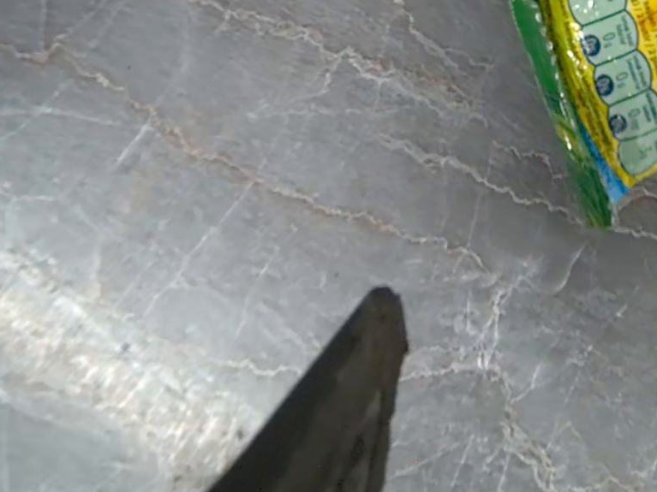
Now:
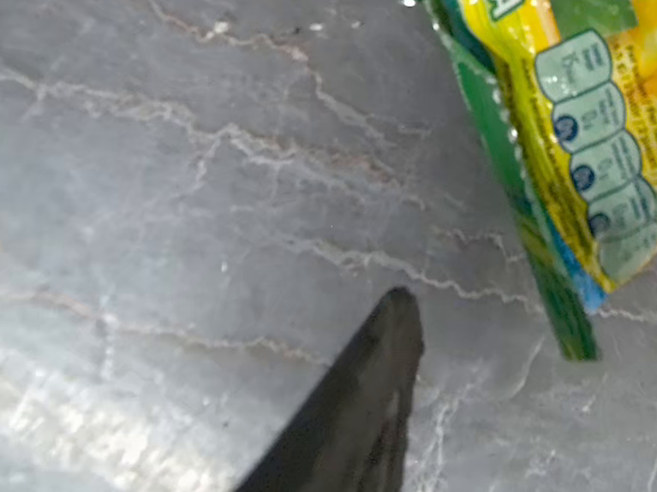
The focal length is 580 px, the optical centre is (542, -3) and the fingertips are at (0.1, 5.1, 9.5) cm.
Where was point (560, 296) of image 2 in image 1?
[585, 176]
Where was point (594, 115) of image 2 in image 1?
[613, 37]
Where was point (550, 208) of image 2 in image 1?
[579, 110]
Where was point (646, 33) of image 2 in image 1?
out of view
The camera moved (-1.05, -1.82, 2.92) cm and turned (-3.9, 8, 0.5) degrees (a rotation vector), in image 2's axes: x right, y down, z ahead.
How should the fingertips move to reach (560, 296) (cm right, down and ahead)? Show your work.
In image 1: (585, 176)
Lens distortion: small
Corrected for the turn = (585, 176) rotated by (3.9, -8, -0.5) degrees = (505, 133)
Shift in y = 133 − 296 = -163 px
Pixels from centre = 133 − (-3) = 136 px
Depth = (focal length × move down − pixels from centre × move ahead) ÷ shift = (580 × (-1.82) − 136 × 2.92) ÷ (-163) = (-1055.6 − 397.12) ÷ (-163) = -1452.72 ÷ (-163) = 8.9 cm
Right of the camera ≈ 0.3 cm
Down from the camera ≈ 4.3 cm
From the fingertips = (right, down, depth) − fingertips = (0.3, 4.3, 8.9) − (0.1, 5.1, 9.5) = (0.2, -0.8, -0.6) cm
Between the fingers? yes
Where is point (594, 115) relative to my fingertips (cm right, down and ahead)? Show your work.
In image 1: (613, 37)
Lens distortion: small
Corrected for the turn = (613, 37) rotated by (3.9, -8, -0.5) degrees = (532, -3)
Shift in y = -3 − 115 = -118 px
Pixels from centre = -3 − (-3) = 0 px
Depth = (focal length × move down − pixels from centre × move ahead) ÷ shift = (580 × (-1.82) − 0 × 2.92) ÷ (-118) = (-1055.6 − 0) ÷ (-118) = -1055.6 ÷ (-118) = 8.9 cm
Right of the camera = (x − centre x) × depth ÷ focal length = (594 − 542) × 8.9 ÷ 580 = 0.8 cm
Down from the camera = (y − centre y) × depth ÷ focal length = (115 − (-3)) × 8.9 ÷ 580 = 1.8 cm
From the fingertips = (right, down, depth) − fingertips = (0.8, 1.8, 8.9) − (0.1, 5.1, 9.5) = (0.7, -3.3, -0.6) cm
Between the fingers? no
